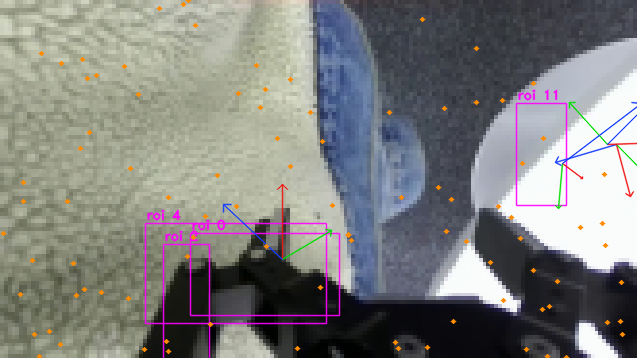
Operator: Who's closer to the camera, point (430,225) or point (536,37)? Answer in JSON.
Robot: {"answer": "point (536,37)"}
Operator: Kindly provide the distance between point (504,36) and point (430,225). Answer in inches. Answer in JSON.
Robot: {"answer_in": 23.0}
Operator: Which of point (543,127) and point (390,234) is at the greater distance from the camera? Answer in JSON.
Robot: {"answer": "point (390,234)"}
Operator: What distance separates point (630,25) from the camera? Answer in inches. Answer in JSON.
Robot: {"answer_in": 31.8}
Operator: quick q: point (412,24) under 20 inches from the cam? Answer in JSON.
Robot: {"answer": false}
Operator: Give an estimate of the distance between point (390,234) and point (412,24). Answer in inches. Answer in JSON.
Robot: {"answer_in": 25.7}
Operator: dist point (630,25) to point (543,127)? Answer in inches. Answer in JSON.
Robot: {"answer_in": 11.0}
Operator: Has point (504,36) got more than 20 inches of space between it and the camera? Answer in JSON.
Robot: {"answer": true}
